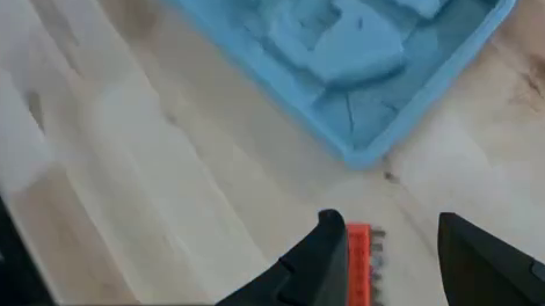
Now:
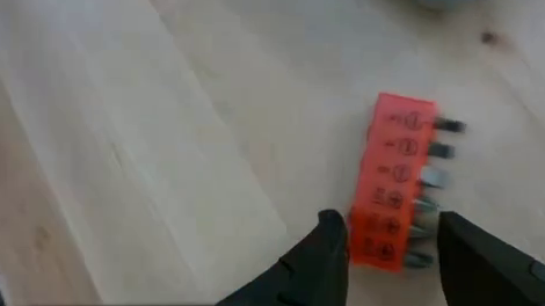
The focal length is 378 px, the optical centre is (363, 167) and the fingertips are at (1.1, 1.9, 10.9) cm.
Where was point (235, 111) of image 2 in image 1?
[248, 212]
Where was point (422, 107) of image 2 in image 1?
[364, 228]
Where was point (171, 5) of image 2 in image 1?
[201, 142]
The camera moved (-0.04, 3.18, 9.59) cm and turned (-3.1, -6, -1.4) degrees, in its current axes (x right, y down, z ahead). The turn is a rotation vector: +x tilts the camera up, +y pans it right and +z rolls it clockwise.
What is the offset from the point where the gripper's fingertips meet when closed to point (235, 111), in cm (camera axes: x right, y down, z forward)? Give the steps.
Same point in image 1: (248, 212)
Lens distortion: small
Without the rotation = (248, 212) rotated by (3.1, 6, 1.4) degrees = (290, 188)
Disparity in y = 188 − 111 = 77 px
Pixels from centre = 188 − 167 = 21 px
Depth = (focal length × move down − pixels from centre × move ahead) ÷ disparity = (378 × 3.18 − 21 × 9.59) ÷ 77 = (1202.04 − 201.39) ÷ 77 = 1000.65 ÷ 77 = 13.0 cm
Right of the camera = (x − centre x) × depth ÷ focal length = (235 − 363) × 13.0 ÷ 378 = -4.4 cm
Down from the camera = (y − centre y) × depth ÷ focal length = (111 − 167) × 13.0 ÷ 378 = -1.9 cm
From the fingertips = (right, down, depth) − fingertips = (-4.4, -1.9, 13.0) − (1.1, 1.9, 10.9) = (-5.5, -3.8, 2.1) cm
Is that point where the fingertips would close? no
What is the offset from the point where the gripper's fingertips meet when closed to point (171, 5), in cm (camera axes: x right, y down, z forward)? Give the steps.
Same point in image 1: (201, 142)
Lens distortion: small
Without the rotation = (201, 142) rotated by (3.1, 6, 1.4) degrees = (246, 119)
Disparity in y = 119 − 5 = 114 px
Pixels from centre = 119 − 167 = -48 px
Depth = (focal length × move down − pixels from centre × move ahead) ÷ disparity = (378 × 3.18 − (-48) × 9.59) ÷ 114 = (1202.04 − (-460.32)) ÷ 114 = 1662.36 ÷ 114 = 14.6 cm
Right of the camera = (x − centre x) × depth ÷ focal length = (171 − 363) × 14.6 ÷ 378 = -7.4 cm
Down from the camera = (y − centre y) × depth ÷ focal length = (5 − 167) × 14.6 ÷ 378 = -6.3 cm
From the fingertips = (right, down, depth) − fingertips = (-7.4, -6.3, 14.6) − (1.1, 1.9, 10.9) = (-8.5, -8.2, 3.7) cm
Is that point where the fingertips would close? no
